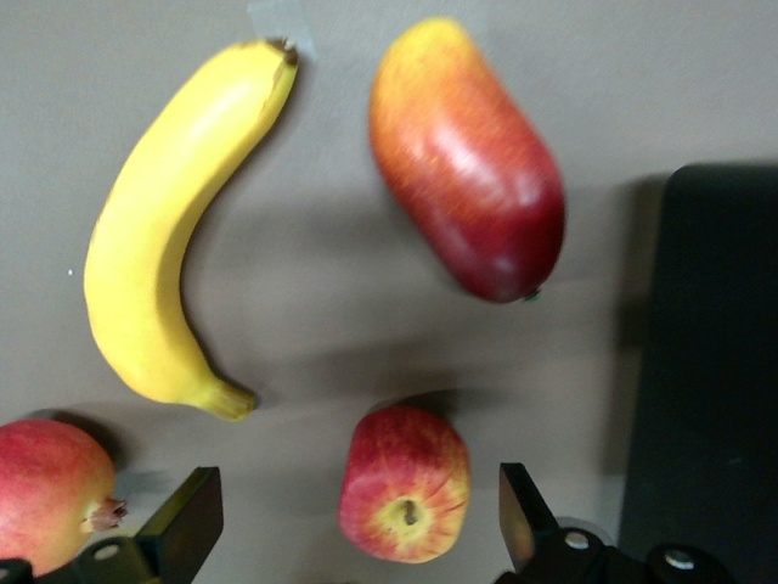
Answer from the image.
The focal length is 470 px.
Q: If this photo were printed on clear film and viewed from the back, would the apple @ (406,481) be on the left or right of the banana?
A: left
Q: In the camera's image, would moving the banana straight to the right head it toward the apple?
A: yes
